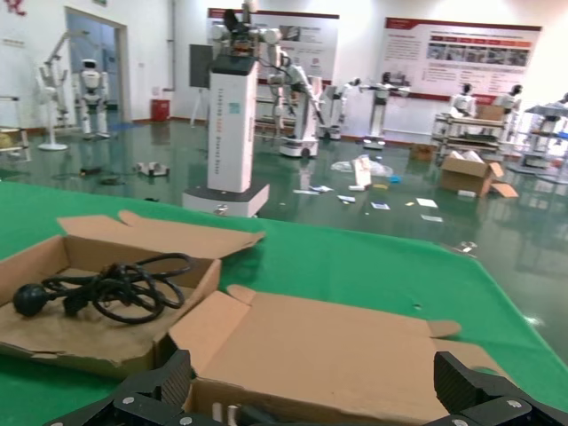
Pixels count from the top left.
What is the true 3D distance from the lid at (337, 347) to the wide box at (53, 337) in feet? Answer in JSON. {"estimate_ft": 1.0}
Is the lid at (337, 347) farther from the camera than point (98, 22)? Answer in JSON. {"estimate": false}
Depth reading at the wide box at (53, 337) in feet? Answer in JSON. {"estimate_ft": 1.3}
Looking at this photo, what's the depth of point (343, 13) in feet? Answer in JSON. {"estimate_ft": 20.3}
